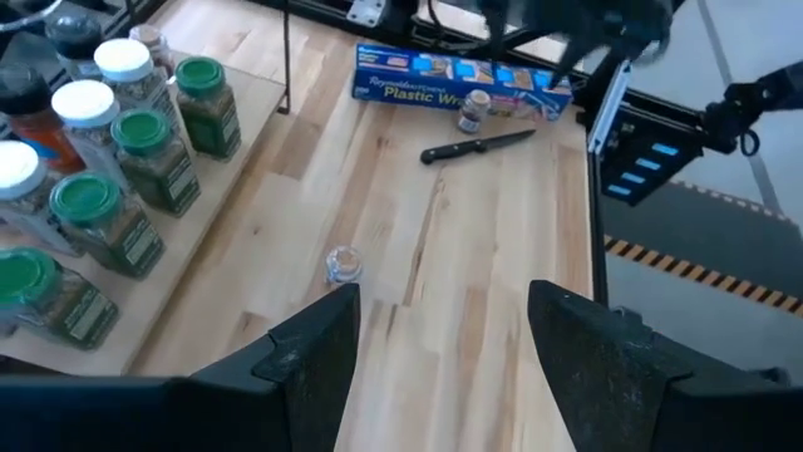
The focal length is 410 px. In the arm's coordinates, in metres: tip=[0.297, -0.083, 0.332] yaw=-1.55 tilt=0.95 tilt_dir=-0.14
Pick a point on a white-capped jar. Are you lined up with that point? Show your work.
White-capped jar: at (84, 104)
Going straight down, the gripper lands at: (340, 440)
Error right in the image ~ -0.245 m
Error up in the image ~ 0.229 m
Image right, in the arm's axes = (cos(yaw), sin(yaw)) = (cos(-1.55), sin(-1.55)) = (0.021, -1.000)
Image up, in the arm's axes = (-sin(yaw), cos(yaw)) = (1.000, 0.021)
Move = error right * image right + error up * image up = -0.245 * (0.021, -1.000) + 0.229 * (1.000, 0.021) = (0.224, 0.250) m
Goal = tip + move = (0.297, -0.083) + (0.224, 0.250) = (0.521, 0.167) m
Length of the move = sqrt(0.224**2 + 0.250**2) = 0.336 m
Lined up (within 0.02 m)? 0.336 >= 0.02, so no
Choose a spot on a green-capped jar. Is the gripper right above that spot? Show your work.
Green-capped jar: at (154, 157)
Going straight down, the gripper lands at: (340, 440)
Error right in the image ~ -0.187 m
Error up in the image ~ 0.200 m
Image right, in the arm's axes = (cos(yaw), sin(yaw)) = (cos(-1.55), sin(-1.55)) = (0.021, -1.000)
Image up, in the arm's axes = (-sin(yaw), cos(yaw)) = (1.000, 0.021)
Move = error right * image right + error up * image up = -0.187 * (0.021, -1.000) + 0.200 * (1.000, 0.021) = (0.196, 0.191) m
Goal = tip + move = (0.297, -0.083) + (0.196, 0.191) = (0.493, 0.108) m
Length of the move = sqrt(0.196**2 + 0.191**2) = 0.274 m
Lined up (within 0.02 m)? 0.274 >= 0.02, so no
